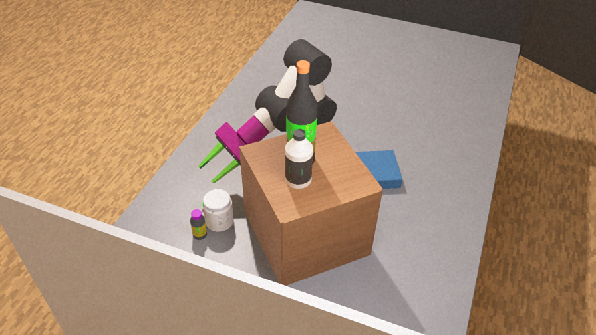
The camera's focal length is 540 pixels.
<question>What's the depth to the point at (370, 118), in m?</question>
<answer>2.01</answer>
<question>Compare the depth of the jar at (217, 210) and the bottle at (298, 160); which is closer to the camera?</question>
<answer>bottle</answer>
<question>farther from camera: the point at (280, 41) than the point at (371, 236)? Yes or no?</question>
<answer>yes</answer>
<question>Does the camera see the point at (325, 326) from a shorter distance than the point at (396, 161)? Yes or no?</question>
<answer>yes</answer>
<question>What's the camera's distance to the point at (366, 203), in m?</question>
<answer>1.39</answer>
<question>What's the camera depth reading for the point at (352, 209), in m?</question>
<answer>1.38</answer>
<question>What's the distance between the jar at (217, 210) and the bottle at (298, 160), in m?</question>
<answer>0.36</answer>
